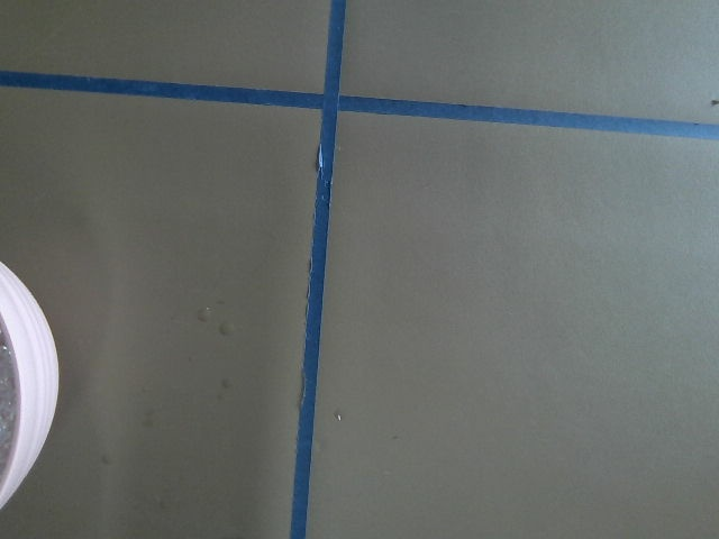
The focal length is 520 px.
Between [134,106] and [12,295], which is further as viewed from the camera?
[134,106]

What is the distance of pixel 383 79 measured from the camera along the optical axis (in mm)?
349

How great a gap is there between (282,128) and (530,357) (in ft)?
0.744

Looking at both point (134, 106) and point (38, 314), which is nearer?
point (38, 314)

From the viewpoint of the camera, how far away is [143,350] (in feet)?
1.127

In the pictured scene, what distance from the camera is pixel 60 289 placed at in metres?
0.342

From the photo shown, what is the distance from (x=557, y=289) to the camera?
1.150 feet

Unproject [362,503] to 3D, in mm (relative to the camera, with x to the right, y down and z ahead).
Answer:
(1, 157, 345)

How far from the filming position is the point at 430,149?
349mm

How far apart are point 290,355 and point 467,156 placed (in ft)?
0.586

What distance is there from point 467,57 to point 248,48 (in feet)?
0.483

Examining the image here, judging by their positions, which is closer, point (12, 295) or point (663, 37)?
point (12, 295)

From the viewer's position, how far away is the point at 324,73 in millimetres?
348

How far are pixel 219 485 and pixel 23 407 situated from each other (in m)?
0.139

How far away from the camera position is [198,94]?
1.137ft

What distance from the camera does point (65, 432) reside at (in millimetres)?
341

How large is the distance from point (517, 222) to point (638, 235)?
0.083 meters

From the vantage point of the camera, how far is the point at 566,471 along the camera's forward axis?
1.144 ft

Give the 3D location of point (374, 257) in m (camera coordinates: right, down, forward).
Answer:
(0.009, -0.007, 0.348)

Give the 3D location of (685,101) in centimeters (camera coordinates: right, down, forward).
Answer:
(22.2, -11.4, 35.4)

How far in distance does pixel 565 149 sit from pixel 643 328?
13.2 cm
